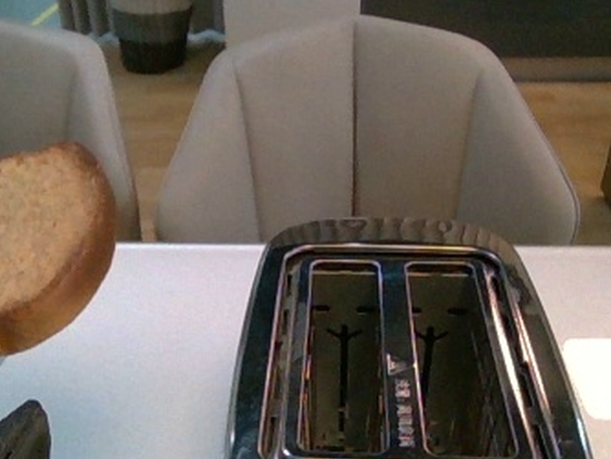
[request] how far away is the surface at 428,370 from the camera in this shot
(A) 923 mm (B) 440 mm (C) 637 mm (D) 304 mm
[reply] (B)
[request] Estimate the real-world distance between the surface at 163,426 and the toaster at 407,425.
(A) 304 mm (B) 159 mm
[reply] (A)
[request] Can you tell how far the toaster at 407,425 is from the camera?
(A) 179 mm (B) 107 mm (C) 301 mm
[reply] (C)
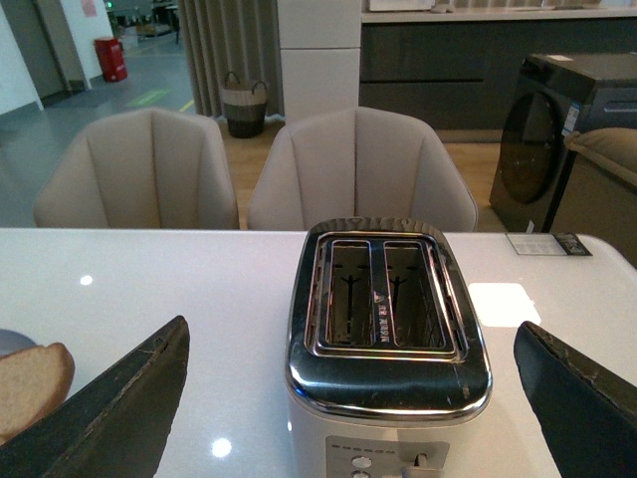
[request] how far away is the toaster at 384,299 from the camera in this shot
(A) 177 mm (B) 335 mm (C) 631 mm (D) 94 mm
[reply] (B)
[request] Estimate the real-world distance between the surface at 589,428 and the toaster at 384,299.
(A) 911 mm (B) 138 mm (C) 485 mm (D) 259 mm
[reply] (D)
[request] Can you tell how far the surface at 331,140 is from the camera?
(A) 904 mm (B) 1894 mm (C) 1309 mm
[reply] (A)
